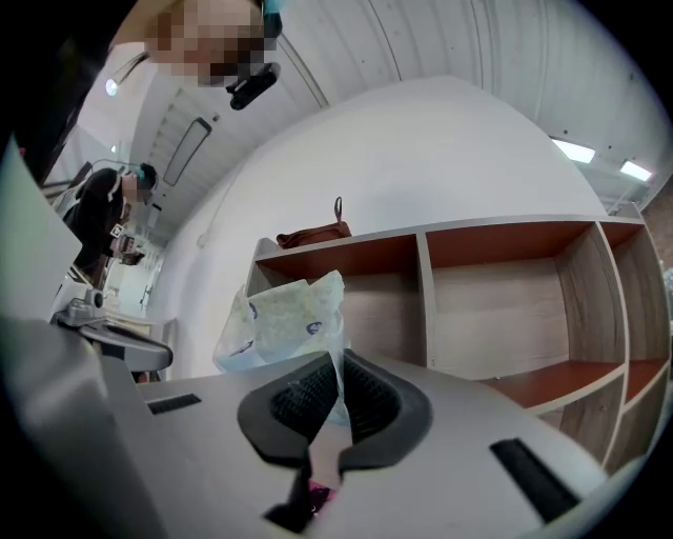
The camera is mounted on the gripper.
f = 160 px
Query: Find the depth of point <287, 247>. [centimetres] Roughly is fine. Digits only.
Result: 28
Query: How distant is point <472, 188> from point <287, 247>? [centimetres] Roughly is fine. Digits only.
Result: 45
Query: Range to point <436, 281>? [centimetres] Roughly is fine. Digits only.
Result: 27
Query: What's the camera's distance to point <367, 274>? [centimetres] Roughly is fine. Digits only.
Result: 33
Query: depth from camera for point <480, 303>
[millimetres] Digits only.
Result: 221
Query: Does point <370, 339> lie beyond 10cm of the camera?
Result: Yes.
